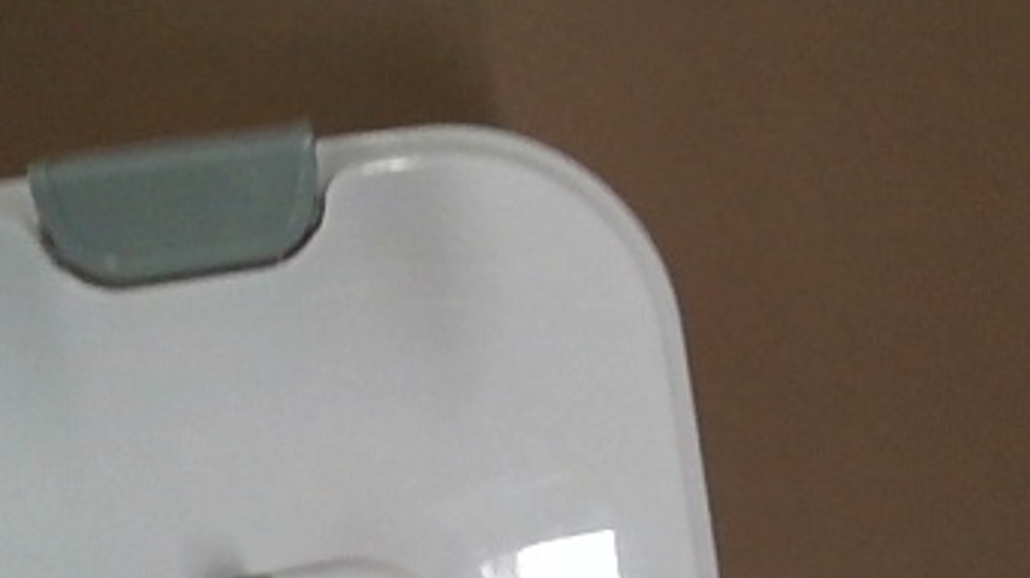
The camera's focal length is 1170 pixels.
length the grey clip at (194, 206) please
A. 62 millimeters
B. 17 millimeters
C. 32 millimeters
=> A
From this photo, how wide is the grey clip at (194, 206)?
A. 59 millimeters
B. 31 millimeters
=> B
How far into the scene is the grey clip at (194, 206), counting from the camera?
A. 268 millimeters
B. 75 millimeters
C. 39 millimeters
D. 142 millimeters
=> A
